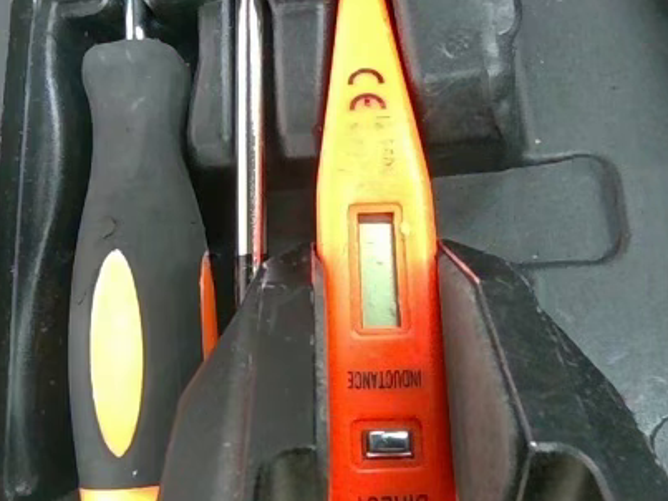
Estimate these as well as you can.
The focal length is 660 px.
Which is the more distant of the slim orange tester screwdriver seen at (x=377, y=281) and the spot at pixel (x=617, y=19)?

The spot at pixel (x=617, y=19).

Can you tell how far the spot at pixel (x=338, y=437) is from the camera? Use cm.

8.5 cm.

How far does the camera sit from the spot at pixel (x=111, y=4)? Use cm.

12.1 cm.

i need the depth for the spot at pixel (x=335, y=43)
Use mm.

106 mm.

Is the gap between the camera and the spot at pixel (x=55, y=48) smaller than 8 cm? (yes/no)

No.

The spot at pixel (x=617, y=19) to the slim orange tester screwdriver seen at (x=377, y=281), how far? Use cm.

7.4 cm.

